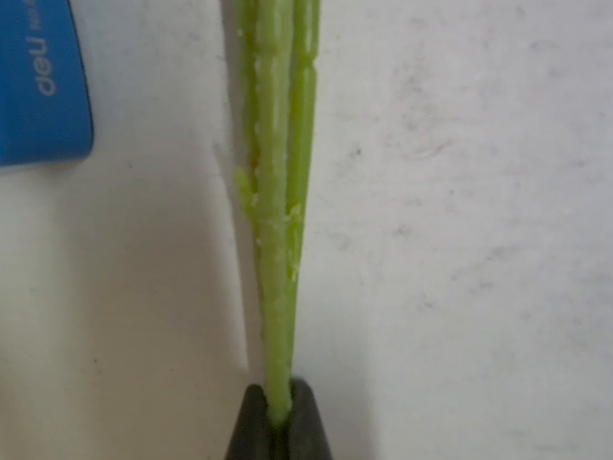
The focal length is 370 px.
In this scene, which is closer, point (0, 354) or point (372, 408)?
point (372, 408)

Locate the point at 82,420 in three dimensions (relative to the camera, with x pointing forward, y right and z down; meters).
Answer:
(0.129, -0.079, 0.063)

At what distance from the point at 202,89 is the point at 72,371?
10.2 cm

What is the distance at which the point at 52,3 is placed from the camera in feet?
0.250

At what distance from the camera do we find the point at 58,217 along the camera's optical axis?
0.103 metres

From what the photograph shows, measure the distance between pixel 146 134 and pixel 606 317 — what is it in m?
0.104

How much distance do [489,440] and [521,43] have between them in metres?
0.079

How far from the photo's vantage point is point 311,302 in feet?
0.297

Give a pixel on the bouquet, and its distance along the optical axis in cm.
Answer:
(277, 102), 7.0 cm

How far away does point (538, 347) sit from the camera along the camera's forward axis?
80mm

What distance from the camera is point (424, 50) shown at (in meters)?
0.068

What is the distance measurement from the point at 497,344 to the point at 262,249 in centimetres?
5.3

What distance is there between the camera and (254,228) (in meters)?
0.084

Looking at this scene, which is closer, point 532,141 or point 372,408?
point 532,141

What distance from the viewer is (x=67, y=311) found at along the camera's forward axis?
0.114 m

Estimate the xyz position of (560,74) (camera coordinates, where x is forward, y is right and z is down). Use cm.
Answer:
(6.4, 4.3, -2.5)

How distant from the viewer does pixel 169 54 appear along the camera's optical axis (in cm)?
8.0

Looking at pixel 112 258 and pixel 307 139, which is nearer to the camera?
pixel 307 139
